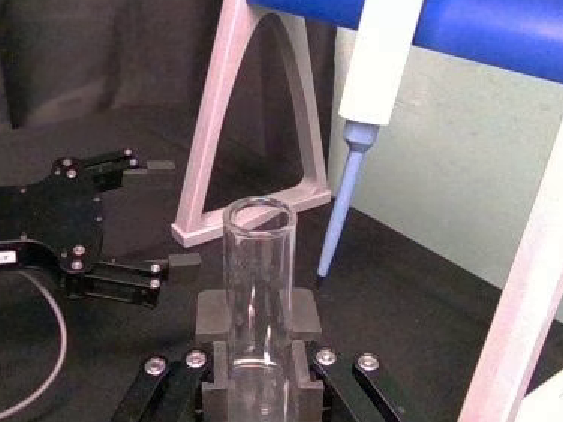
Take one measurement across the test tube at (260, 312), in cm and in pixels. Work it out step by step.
Actual span ≈ 1.5 cm
Edge pixels: (229, 312), (289, 312)
Apparent span = 289 - 229 = 60 px
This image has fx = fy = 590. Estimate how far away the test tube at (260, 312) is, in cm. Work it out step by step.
Depth = focal length · actual span / apparent span = 590 · 1.5 / 60 = 14.8 cm
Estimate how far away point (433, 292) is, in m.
0.46
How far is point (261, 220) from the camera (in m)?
0.14
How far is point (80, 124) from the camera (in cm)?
77.9
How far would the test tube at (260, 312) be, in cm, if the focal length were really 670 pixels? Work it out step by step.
Depth = focal length · actual span / apparent span = 670 · 1.5 / 60 = 16.8 cm
